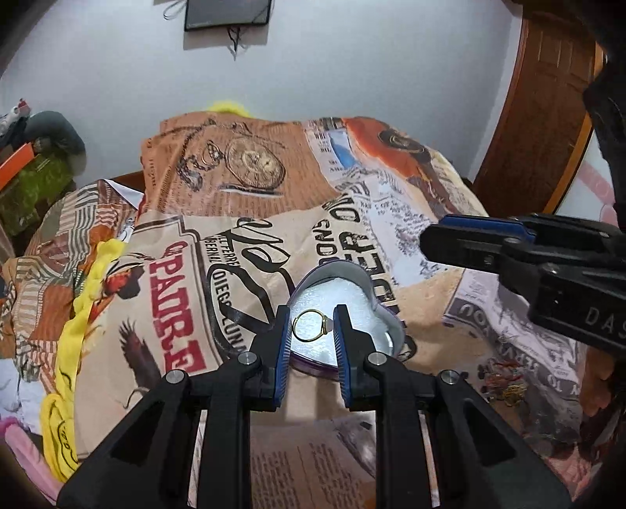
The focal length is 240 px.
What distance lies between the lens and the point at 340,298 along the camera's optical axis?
0.203m

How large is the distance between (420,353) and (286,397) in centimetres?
11.9

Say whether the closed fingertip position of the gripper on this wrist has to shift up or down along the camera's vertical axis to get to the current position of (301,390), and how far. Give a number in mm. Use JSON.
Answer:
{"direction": "down", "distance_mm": 73}

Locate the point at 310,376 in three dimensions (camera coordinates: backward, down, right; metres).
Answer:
(-0.174, 0.099, -0.002)

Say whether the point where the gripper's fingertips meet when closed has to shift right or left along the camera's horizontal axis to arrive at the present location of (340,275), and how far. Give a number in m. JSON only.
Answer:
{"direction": "right", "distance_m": 0.025}

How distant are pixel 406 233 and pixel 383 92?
1328 millimetres

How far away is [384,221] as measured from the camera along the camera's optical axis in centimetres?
31.8

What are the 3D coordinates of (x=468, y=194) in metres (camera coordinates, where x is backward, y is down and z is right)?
(-0.522, -0.152, 0.405)

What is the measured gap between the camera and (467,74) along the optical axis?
43.98 inches

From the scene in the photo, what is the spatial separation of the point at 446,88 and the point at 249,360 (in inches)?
74.47

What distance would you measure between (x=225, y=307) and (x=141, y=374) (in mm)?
100

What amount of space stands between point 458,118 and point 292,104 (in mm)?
1294

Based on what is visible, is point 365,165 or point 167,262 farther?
point 365,165

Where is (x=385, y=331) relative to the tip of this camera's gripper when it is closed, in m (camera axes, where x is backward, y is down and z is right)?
(-0.056, 0.031, 0.060)

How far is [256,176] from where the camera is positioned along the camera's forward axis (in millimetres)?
431

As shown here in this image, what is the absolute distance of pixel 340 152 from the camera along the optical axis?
600mm

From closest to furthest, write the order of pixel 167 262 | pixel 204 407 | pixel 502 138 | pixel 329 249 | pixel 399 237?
1. pixel 204 407
2. pixel 167 262
3. pixel 329 249
4. pixel 399 237
5. pixel 502 138

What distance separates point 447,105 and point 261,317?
1875 millimetres

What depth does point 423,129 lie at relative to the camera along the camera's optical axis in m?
1.429

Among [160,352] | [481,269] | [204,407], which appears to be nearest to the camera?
[204,407]

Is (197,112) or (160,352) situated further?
(197,112)

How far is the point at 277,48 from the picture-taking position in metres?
0.866

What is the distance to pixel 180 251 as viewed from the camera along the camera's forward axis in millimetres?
226

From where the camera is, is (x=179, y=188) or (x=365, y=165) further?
(x=365, y=165)

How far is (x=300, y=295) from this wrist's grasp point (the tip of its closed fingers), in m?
0.068

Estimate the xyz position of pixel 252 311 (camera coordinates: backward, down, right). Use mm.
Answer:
(-197, 50, -52)

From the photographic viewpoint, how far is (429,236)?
108 millimetres
